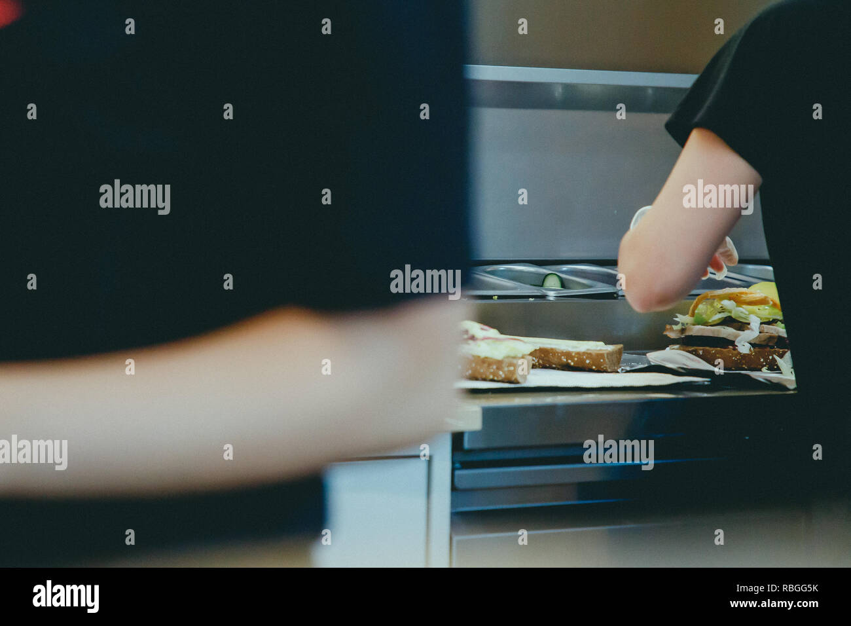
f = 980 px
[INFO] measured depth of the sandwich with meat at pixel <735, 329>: 134.7 cm
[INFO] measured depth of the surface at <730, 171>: 104.6 cm
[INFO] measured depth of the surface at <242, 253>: 117.6 cm
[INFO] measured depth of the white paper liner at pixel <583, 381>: 123.9 cm
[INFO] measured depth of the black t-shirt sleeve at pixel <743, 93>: 104.0 cm
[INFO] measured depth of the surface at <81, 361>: 114.9 cm
